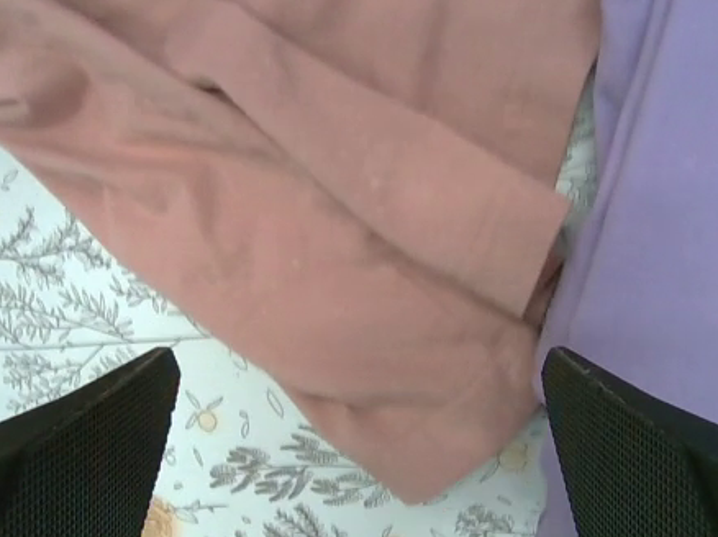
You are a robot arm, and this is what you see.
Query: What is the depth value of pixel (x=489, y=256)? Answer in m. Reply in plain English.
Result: Pixel (x=489, y=256) appears at a camera distance of 0.228 m.
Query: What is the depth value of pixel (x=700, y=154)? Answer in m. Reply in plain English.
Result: Pixel (x=700, y=154) appears at a camera distance of 0.178 m.
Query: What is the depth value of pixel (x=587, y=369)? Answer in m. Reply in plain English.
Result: Pixel (x=587, y=369) appears at a camera distance of 0.126 m.
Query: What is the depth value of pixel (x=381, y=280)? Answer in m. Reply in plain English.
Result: Pixel (x=381, y=280) appears at a camera distance of 0.250 m.
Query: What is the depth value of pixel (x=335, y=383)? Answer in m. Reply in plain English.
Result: Pixel (x=335, y=383) appears at a camera distance of 0.252 m.
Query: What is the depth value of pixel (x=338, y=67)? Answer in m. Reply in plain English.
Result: Pixel (x=338, y=67) appears at a camera distance of 0.253 m.
